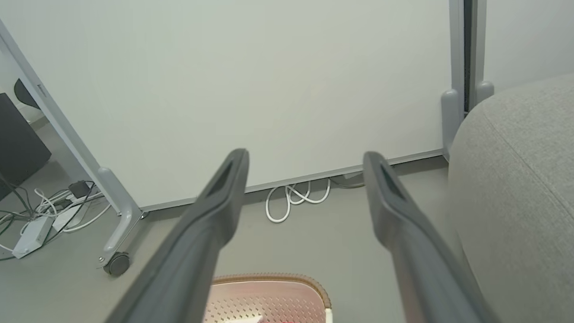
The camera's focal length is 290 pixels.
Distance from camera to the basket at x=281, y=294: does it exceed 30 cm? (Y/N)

Y

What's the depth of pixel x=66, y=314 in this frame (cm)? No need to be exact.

roughly 78 cm

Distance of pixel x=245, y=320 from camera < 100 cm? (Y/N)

Y

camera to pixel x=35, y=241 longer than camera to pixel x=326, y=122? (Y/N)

Y

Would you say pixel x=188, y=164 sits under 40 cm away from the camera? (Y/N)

N

